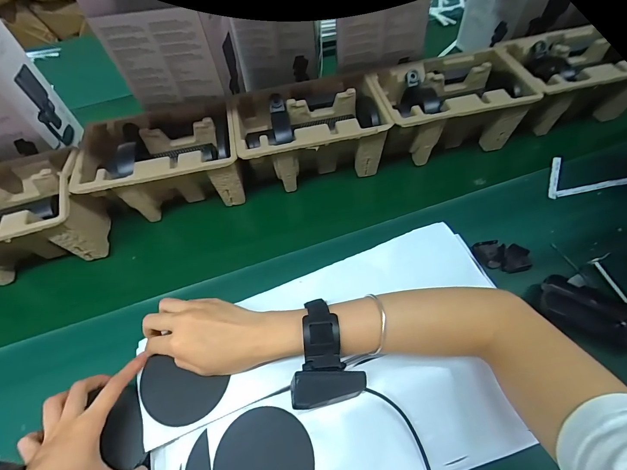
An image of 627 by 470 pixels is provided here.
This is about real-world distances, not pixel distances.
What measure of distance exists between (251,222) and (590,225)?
0.499 m

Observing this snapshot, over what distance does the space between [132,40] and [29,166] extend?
234 millimetres

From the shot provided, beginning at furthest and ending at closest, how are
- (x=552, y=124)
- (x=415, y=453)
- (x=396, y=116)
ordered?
1. (x=552, y=124)
2. (x=396, y=116)
3. (x=415, y=453)

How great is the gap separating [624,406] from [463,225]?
28.4cm

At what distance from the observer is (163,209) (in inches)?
21.24

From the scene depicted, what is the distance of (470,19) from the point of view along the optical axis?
698 mm

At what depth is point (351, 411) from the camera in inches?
12.73

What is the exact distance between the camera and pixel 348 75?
20.85 inches

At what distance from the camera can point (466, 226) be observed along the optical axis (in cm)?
45.3

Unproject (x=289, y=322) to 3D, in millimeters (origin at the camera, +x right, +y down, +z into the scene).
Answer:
(-23, 84, 311)

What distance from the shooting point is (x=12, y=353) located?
0.416 meters

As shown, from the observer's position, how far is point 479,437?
0.304m

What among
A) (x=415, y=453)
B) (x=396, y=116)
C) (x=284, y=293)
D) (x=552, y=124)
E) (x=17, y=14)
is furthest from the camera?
(x=17, y=14)

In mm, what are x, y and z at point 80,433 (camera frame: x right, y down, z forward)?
(-205, 174, 283)

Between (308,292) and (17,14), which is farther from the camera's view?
(17,14)

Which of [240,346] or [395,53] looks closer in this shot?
[240,346]

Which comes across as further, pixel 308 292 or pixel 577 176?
pixel 577 176

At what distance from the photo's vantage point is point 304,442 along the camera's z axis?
0.315 meters

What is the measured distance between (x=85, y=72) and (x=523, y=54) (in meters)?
1.048

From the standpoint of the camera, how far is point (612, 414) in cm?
19.9

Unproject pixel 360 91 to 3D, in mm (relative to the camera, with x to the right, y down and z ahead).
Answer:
(75, -230, 517)

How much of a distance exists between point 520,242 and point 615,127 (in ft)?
1.111

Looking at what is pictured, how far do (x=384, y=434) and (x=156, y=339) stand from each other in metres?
0.242
